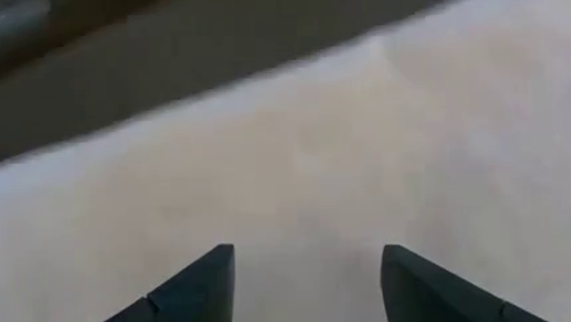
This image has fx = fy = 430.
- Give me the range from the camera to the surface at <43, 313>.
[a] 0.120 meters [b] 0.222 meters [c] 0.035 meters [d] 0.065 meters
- a
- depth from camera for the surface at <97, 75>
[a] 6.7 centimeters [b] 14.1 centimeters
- b
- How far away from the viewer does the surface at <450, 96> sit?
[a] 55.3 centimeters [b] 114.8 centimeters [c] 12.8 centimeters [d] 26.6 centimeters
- c
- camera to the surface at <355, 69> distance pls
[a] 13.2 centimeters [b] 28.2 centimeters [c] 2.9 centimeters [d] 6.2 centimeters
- a
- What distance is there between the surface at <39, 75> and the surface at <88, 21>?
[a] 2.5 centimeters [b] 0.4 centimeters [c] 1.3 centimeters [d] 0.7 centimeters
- a
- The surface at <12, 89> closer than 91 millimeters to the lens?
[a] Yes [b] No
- b
